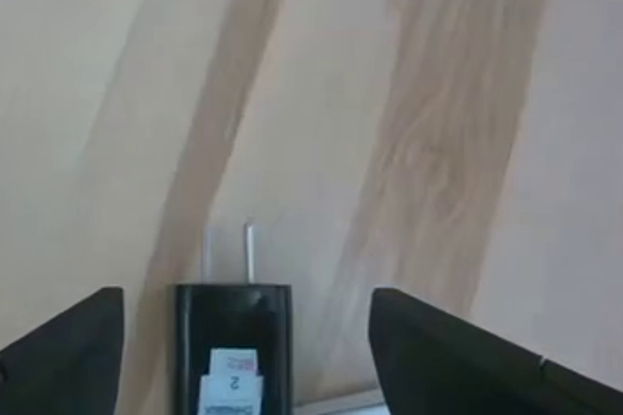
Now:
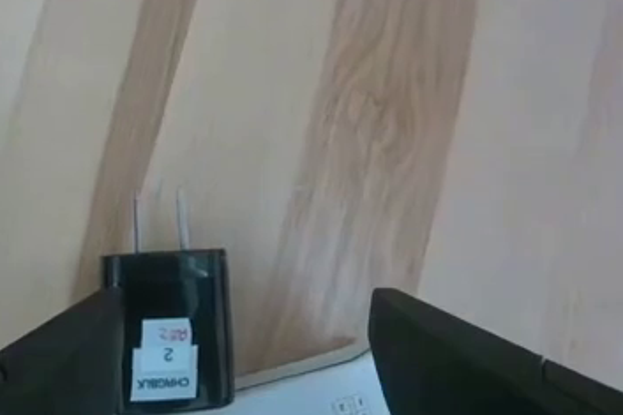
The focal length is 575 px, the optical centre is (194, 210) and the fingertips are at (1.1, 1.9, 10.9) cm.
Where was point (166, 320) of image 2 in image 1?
[234, 350]
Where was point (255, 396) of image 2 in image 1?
out of view
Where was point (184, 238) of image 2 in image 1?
[251, 273]
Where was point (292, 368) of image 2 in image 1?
[346, 402]
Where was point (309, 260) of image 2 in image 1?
[363, 298]
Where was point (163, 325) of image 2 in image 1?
[231, 355]
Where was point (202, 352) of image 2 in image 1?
[266, 383]
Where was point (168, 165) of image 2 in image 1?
[234, 200]
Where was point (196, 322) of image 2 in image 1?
[262, 353]
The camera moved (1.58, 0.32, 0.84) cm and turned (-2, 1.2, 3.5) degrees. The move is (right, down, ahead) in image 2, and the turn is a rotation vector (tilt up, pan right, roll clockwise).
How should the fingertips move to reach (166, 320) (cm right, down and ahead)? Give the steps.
Match in image 1: (234, 350)
Lens distortion: small
With the camera's turn undone = (234, 350) rotated by (2, -1.2, -3.5) degrees = (229, 326)
Shift in x = 229 - 166 = 63 px
Pixels from centre = 229 - 194 = 35 px
Depth = (focal length × move right - pixels from centre × move ahead) / shift = (575 × 1.58 - 35 × 0.84) / 63 = (908.5 - 29.4) / 63 = 879.1 / 63 = 14.0 cm
Right of the camera = (x - centre x) × depth / focal length = (166 - 194) × 14.0 / 575 = -0.7 cm
Down from the camera = (y - centre y) × depth / focal length = (320 - 210) × 14.0 / 575 = 2.7 cm
From the fingertips = (right, down, depth) - fingertips = (-0.7, 2.7, 14.0) - (1.1, 1.9, 10.9) = (-1.8, 0.8, 3.1) cm
Between the fingers? no
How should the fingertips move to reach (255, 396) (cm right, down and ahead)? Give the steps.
Match in image 1: out of view, so can't triangulate
Depth ≈ 15.1 cm
Right of the camera = (x - centre x) × depth / focal length = (255 - 194) × 15.1 / 575 = 1.6 cm
Down from the camera = (y - centre y) × depth / focal length = (396 - 210) × 15.1 / 575 = 4.9 cm
From the fingertips = (right, down, depth) - fingertips = (1.6, 4.9, 15.1) - (1.1, 1.9, 10.9) = (0.5, 3.0, 4.2) cm
Between the fingers? no
